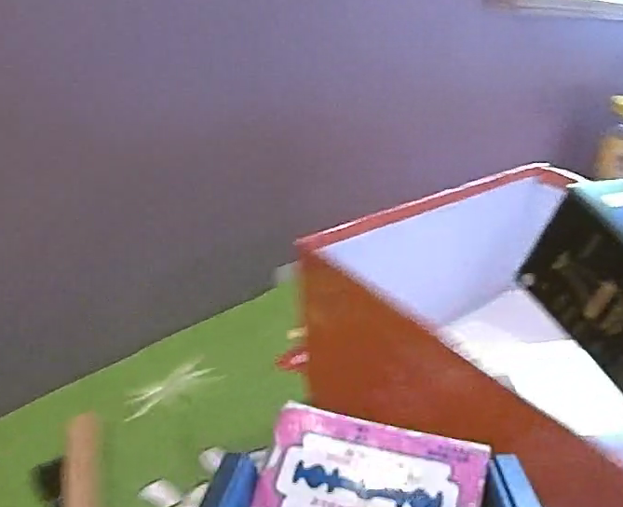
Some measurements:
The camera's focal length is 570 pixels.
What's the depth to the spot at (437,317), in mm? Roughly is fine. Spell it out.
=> four hundred twelve millimetres
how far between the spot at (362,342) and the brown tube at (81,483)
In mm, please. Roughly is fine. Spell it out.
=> one hundred eighty-one millimetres
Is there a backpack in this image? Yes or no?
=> no
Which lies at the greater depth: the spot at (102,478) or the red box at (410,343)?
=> the spot at (102,478)
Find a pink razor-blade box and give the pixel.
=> (374,494)
